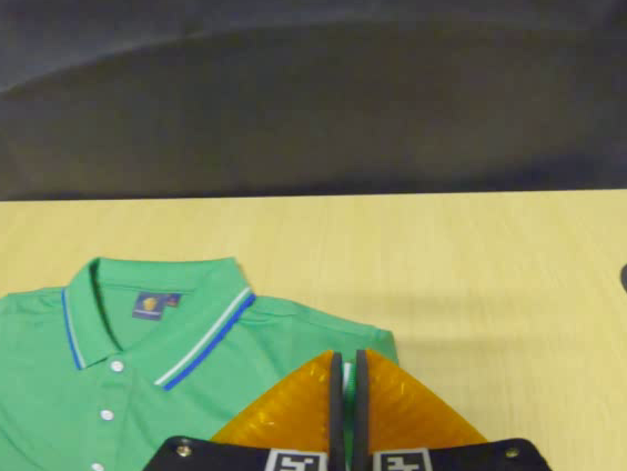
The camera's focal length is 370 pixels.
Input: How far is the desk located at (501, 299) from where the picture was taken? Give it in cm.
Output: 23.1 centimetres.
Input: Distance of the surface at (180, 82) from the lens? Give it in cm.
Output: 27.5 centimetres.
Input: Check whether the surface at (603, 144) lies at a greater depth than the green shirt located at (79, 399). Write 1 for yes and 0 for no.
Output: 1
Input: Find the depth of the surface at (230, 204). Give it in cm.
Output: 35.5 centimetres.
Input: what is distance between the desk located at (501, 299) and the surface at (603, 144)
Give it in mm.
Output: 218 millimetres.
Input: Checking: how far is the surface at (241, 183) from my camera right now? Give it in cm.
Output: 36.2 centimetres.
